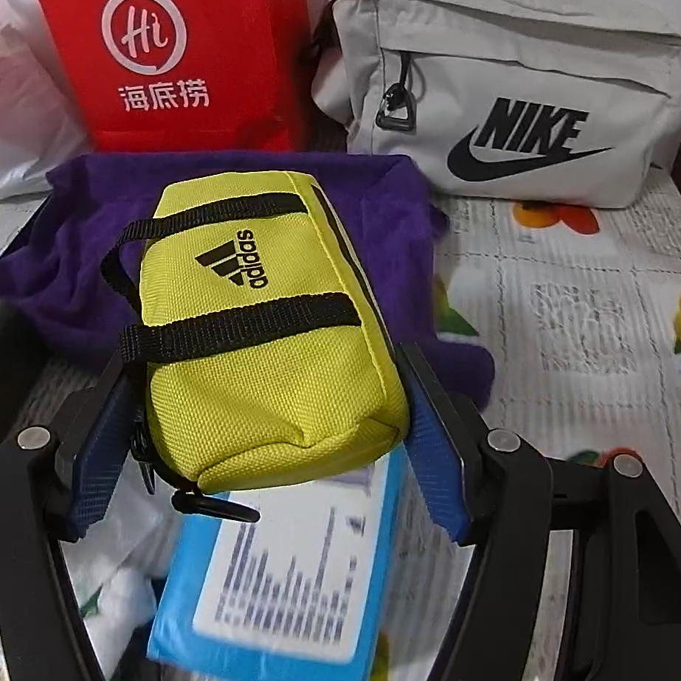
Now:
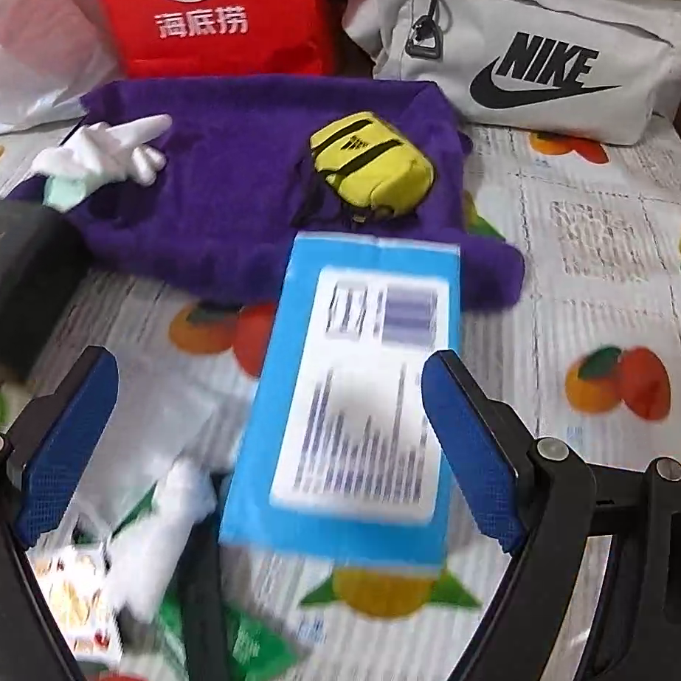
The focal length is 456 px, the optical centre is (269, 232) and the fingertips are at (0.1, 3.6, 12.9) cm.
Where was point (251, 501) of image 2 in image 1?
[175, 626]
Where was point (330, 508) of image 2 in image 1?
[250, 641]
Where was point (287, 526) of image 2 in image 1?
[210, 652]
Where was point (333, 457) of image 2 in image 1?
[255, 594]
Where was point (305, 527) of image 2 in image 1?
[227, 656]
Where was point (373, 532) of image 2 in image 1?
[294, 665]
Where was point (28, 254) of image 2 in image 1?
out of view
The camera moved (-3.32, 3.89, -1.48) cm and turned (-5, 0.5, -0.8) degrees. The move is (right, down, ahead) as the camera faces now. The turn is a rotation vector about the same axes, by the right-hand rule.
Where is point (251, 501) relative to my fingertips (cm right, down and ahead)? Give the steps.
In image 1: (175, 626)
Lens distortion: too large to triangulate
Estimated depth ~ 15.4 cm
Right of the camera ~ -0.7 cm
Down from the camera ~ 10.4 cm
Offset = (right, down, depth) - fingertips = (-0.7, 10.4, 15.4) - (0.1, 3.6, 12.9) = (-0.8, 6.8, 2.5) cm
Between the fingers? no
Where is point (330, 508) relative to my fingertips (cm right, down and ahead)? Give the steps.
In image 1: (250, 641)
Lens distortion: too large to triangulate
Estimated depth ~ 14.7 cm
Right of the camera ~ 2.3 cm
Down from the camera ~ 10.4 cm
Offset = (right, down, depth) - fingertips = (2.3, 10.4, 14.7) - (0.1, 3.6, 12.9) = (2.2, 6.8, 1.8) cm
Between the fingers? no
